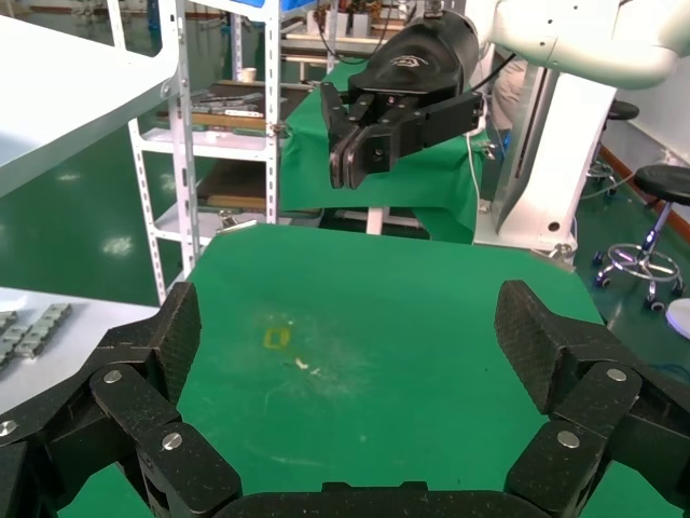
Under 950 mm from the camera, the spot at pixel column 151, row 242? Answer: no
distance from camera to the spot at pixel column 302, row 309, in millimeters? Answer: approximately 629 mm
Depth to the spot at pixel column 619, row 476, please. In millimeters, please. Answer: approximately 464 mm
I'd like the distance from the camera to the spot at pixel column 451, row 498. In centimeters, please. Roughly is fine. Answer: approximately 7 cm
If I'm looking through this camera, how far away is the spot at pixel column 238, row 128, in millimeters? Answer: approximately 1517 mm
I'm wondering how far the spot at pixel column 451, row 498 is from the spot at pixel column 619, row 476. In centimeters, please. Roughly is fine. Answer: approximately 49 cm
